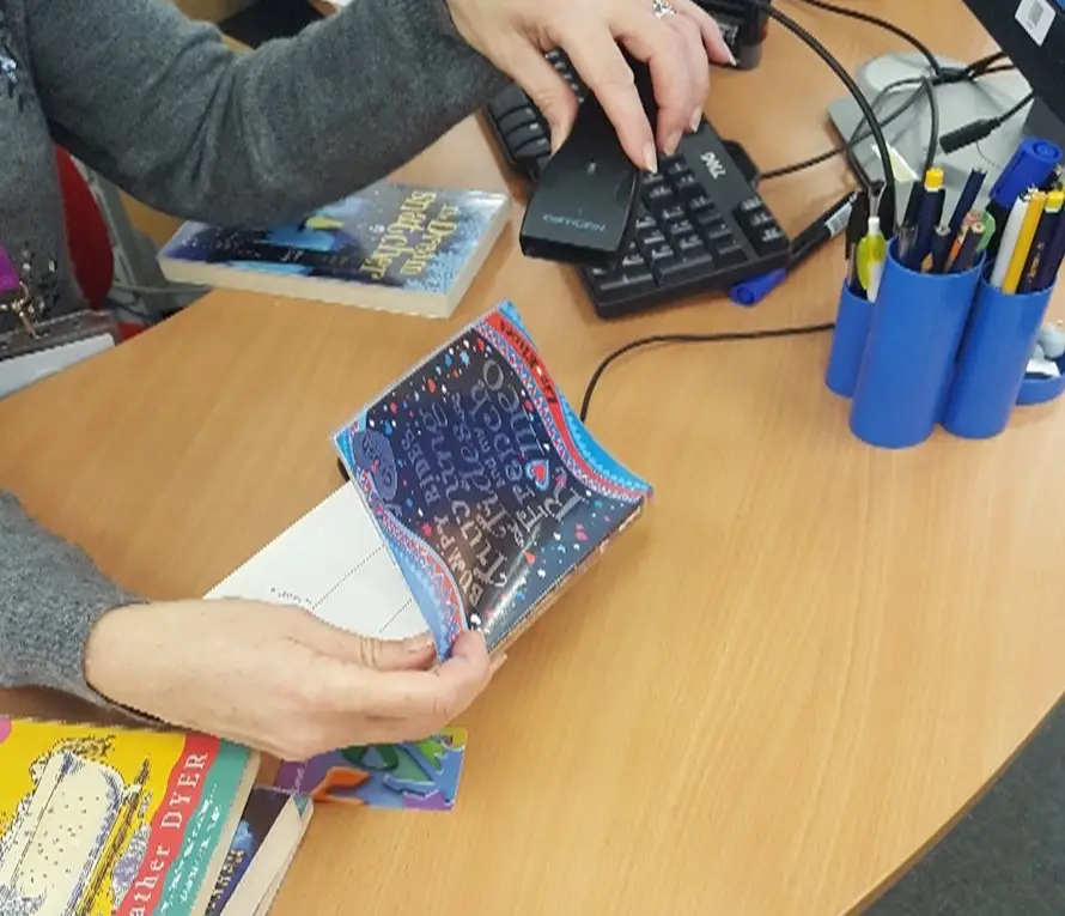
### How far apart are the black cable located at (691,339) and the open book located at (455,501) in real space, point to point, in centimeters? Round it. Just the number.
19

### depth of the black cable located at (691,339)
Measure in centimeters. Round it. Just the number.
97

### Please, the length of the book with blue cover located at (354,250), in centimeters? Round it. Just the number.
20

